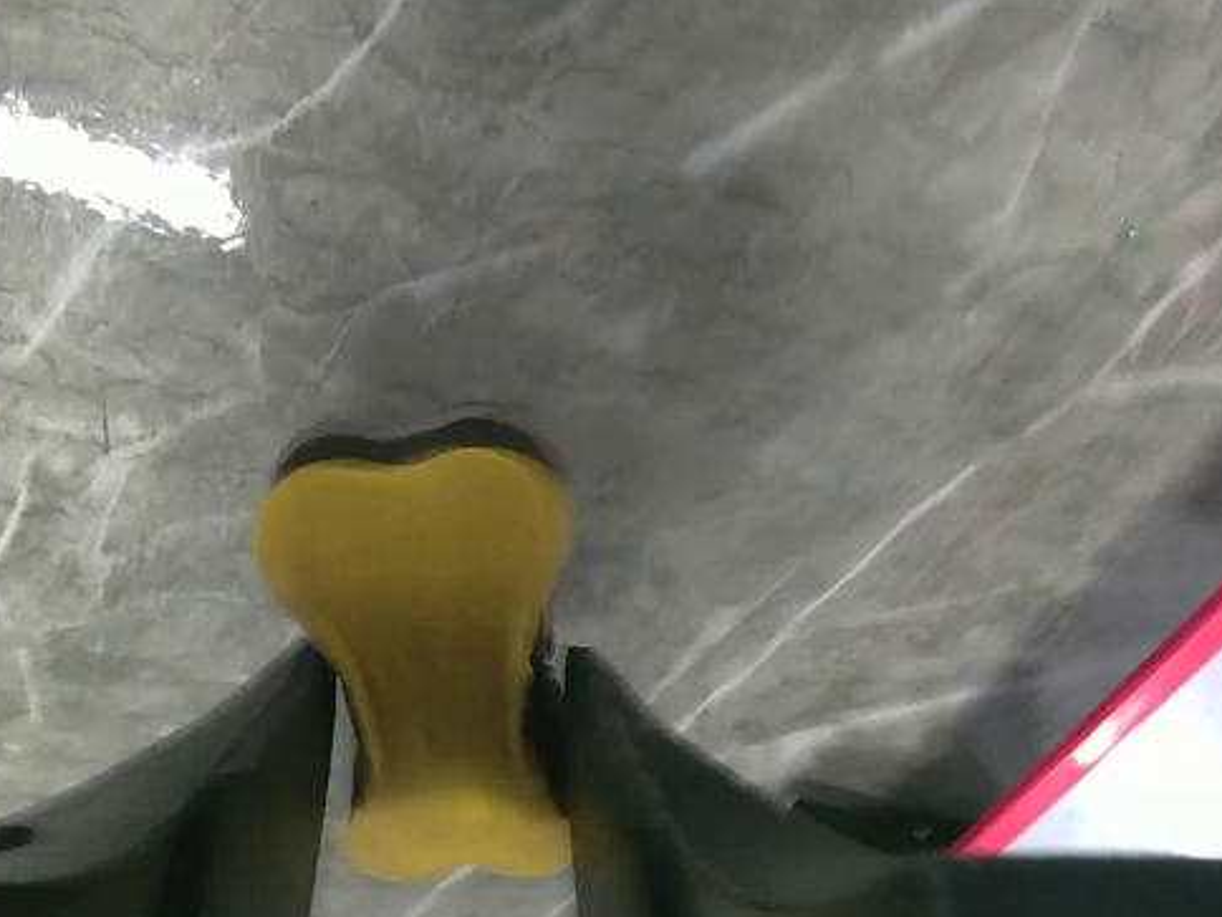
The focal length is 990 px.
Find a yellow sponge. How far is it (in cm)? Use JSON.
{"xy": [412, 554], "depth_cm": 13.6}
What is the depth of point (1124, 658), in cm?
20.8
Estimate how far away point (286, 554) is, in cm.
13.6
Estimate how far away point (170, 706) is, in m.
0.196
